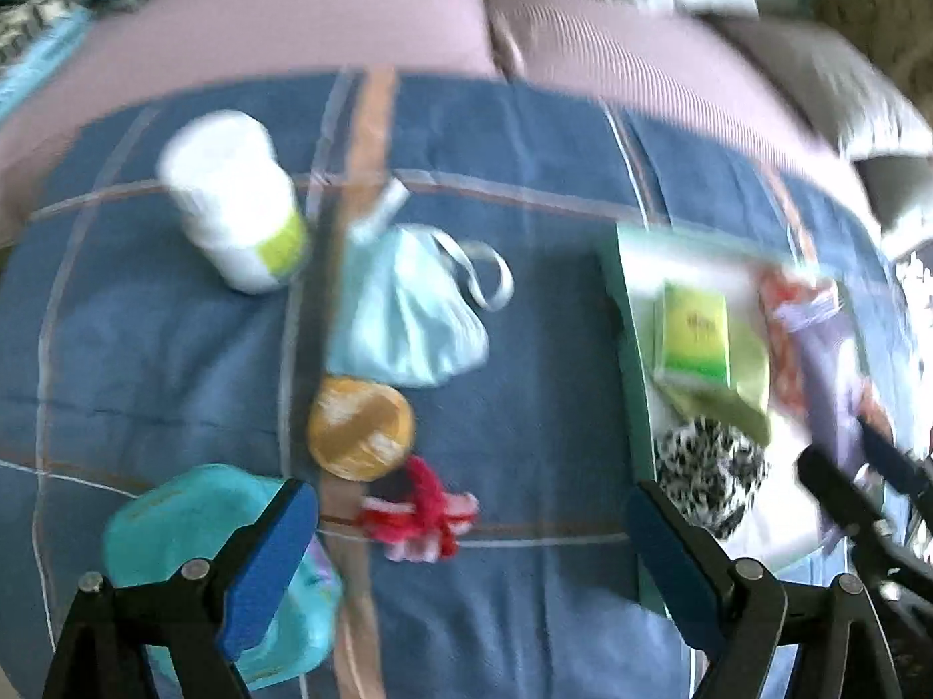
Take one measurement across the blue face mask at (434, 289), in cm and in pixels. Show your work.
True size ≈ 9.5 cm
Endpoints: (341, 273), (507, 303)
Size in pixels = √((507 - 341)² + (303 - 273)²) = 169 px
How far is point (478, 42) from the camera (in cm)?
36.2
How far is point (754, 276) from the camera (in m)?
0.27
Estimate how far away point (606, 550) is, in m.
0.20
